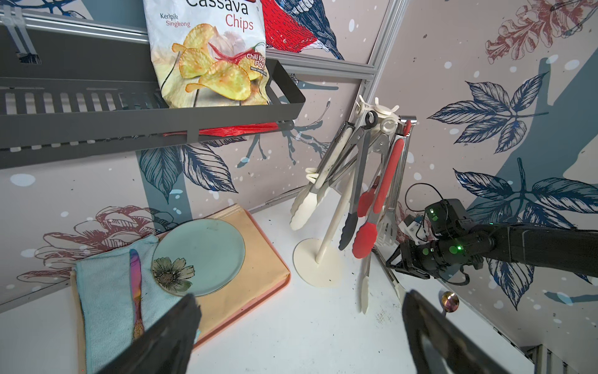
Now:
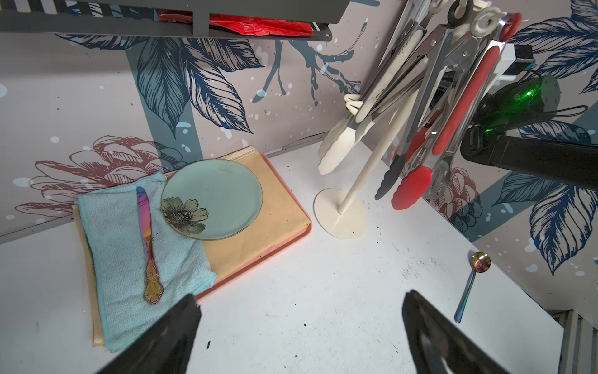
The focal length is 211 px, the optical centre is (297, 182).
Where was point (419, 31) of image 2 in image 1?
[349, 128]
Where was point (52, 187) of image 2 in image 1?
[54, 255]
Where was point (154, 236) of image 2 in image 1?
[143, 296]
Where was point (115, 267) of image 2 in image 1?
[105, 330]
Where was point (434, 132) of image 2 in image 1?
[376, 193]
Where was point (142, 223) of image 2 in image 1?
[132, 284]
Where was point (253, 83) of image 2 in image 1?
[237, 153]
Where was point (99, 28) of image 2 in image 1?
[122, 148]
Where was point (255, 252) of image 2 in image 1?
[237, 306]
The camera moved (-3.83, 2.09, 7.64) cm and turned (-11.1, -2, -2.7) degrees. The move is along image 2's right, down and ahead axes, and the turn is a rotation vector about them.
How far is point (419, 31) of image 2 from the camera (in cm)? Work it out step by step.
Same point in image 1: (349, 128)
Lens distortion: small, but non-square pixels can throw off triangulation
Depth: about 23.4 cm
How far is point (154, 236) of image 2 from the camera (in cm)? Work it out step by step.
Same point in image 1: (143, 296)
Lens distortion: small, but non-square pixels can throw off triangulation
Depth: about 37.8 cm
